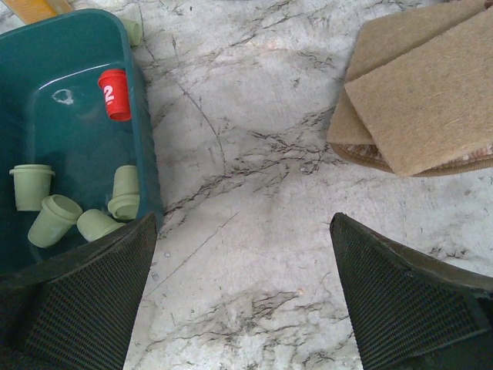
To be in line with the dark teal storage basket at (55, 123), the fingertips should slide 206 mm to the left.
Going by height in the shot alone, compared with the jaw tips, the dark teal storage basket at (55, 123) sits higher.
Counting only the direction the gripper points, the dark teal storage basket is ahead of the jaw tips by 182 mm.
